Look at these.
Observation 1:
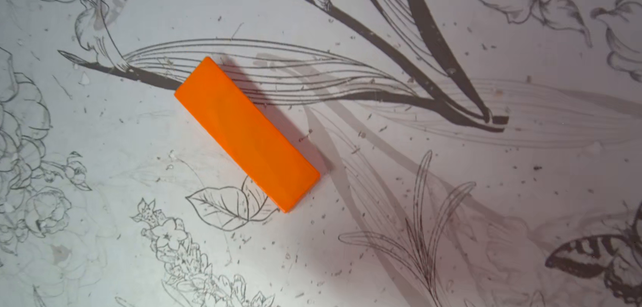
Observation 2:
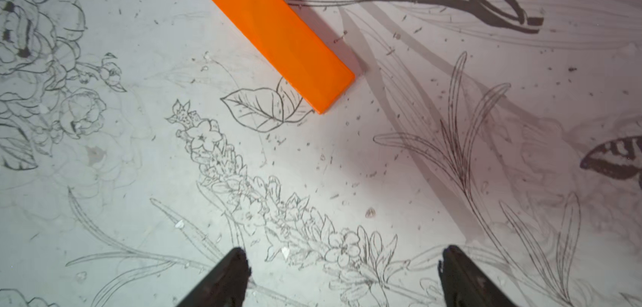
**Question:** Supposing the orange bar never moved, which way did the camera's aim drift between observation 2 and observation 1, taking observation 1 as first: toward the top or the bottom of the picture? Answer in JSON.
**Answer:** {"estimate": "the bottom"}

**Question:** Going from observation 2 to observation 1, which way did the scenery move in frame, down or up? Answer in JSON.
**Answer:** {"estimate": "down"}

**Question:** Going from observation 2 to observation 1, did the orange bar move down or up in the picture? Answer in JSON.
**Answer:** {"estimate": "down"}

